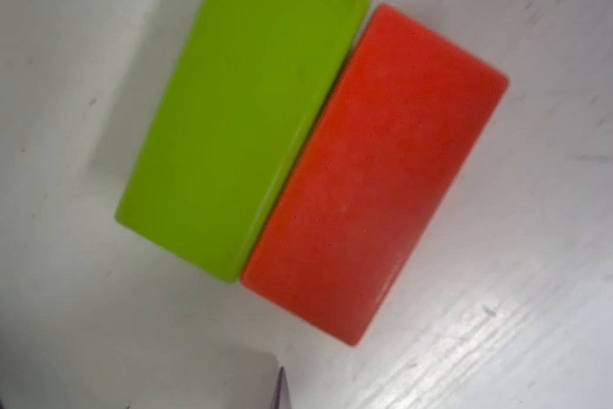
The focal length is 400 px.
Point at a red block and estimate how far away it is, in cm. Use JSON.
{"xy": [417, 94], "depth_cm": 7.6}
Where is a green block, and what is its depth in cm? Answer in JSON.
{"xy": [279, 16], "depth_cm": 7.6}
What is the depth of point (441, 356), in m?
0.113
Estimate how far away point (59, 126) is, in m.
0.111
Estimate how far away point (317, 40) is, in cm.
7.5
